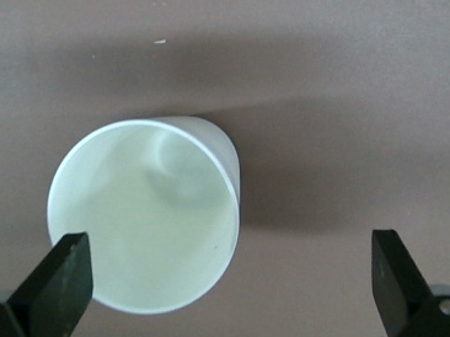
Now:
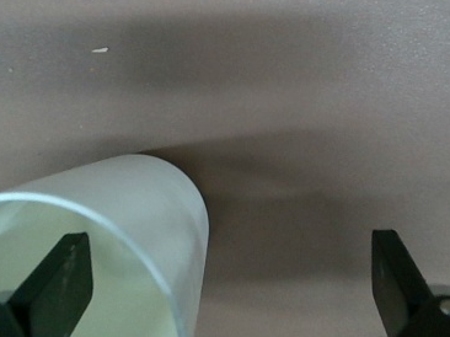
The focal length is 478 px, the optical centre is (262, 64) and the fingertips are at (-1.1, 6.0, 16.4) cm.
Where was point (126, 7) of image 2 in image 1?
[179, 12]
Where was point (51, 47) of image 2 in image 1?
[123, 40]
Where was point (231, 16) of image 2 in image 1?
[256, 18]
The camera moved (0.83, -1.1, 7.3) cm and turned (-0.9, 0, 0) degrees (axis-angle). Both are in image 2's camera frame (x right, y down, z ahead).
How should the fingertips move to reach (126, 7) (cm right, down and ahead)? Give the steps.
Same point in image 1: (179, 12)
Lens distortion: small
With the camera's turn undone = (179, 12) rotated by (0.9, 0, 0) degrees = (179, 4)
Parallax in x = 179 - 126 = 53 px
Pixels from centre = 179 - 262 = -83 px
Depth = (focal length × move right - pixels from centre × move ahead) / parallax = (478 × 0.83 - (-83) × 7.3) / 53 = (396.74 - (-605.9)) / 53 = 1002.64 / 53 = 18.9 cm
Right of the camera = (x - centre x) × depth / focal length = (126 - 262) × 18.9 / 478 = -5.4 cm
Down from the camera = (y - centre y) × depth / focal length = (7 - 64) × 18.9 / 478 = -2.3 cm
Offset = (right, down, depth) - fingertips = (-5.4, -2.3, 18.9) - (-1.1, 6.0, 16.4) = (-4.3, -8.3, 2.5) cm
Is that point where the fingertips would close? no
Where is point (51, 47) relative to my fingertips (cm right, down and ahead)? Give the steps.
Same point in image 1: (123, 40)
Lens distortion: small
With the camera's turn undone = (123, 40) rotated by (0.9, 0, 0) degrees = (123, 32)
Parallax in x = 123 - 51 = 72 px
Pixels from centre = 123 - 262 = -139 px
Depth = (focal length × move right - pixels from centre × move ahead) / parallax = (478 × 0.83 - (-139) × 7.3) / 72 = (396.74 - (-1014.7)) / 72 = 1411.44 / 72 = 19.6 cm
Right of the camera = (x - centre x) × depth / focal length = (51 - 262) × 19.6 / 478 = -8.7 cm
Down from the camera = (y - centre y) × depth / focal length = (47 - 64) × 19.6 / 478 = -0.7 cm
Offset = (right, down, depth) - fingertips = (-8.7, -0.7, 19.6) - (-1.1, 6.0, 16.4) = (-7.6, -6.7, 3.2) cm
Is that point where the fingertips would close? no
